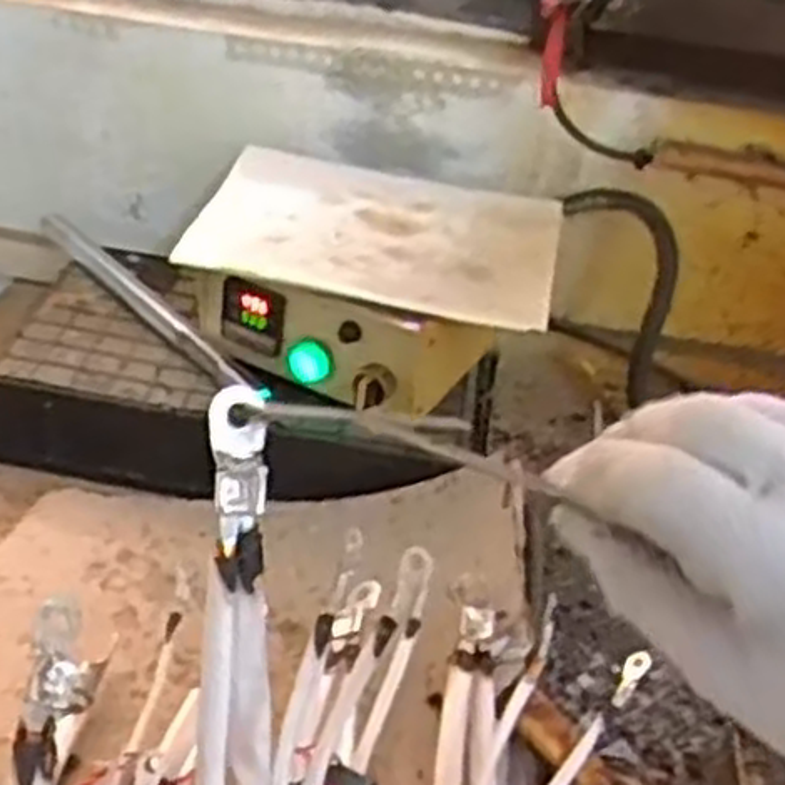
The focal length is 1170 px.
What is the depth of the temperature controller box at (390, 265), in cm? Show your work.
Edges: (170, 250), (548, 322)
Real size ≈ 29.1 cm
Apparent size = √((548 − 170)² + (322 − 250)²) = 385 px
Distance from the camera = focal length × real size ÷ apparent size = 1170 × 29.1 ÷ 385 = 88.4 cm
